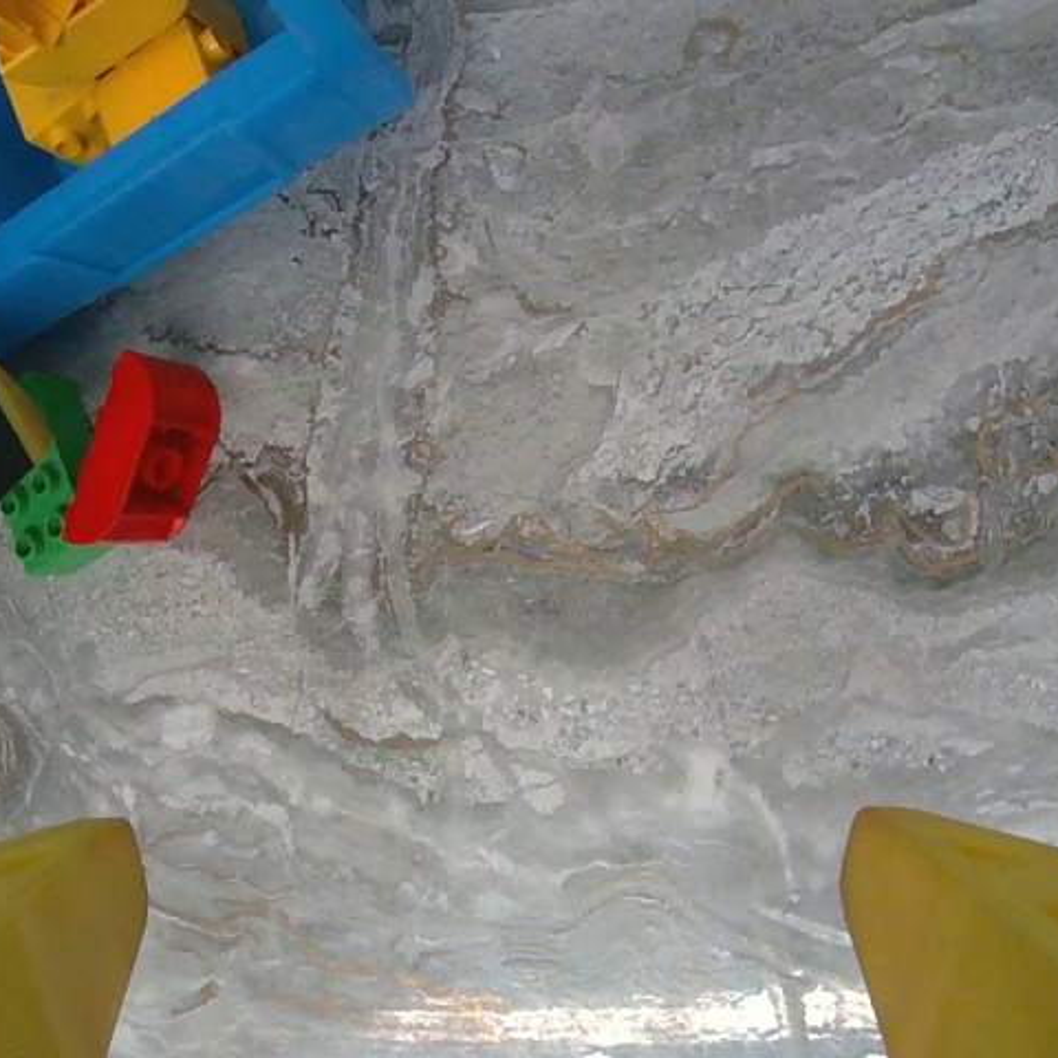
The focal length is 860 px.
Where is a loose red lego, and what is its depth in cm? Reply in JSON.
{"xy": [142, 452], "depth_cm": 26.3}
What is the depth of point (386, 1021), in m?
0.262
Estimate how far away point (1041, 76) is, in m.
0.197
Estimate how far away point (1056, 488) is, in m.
0.196
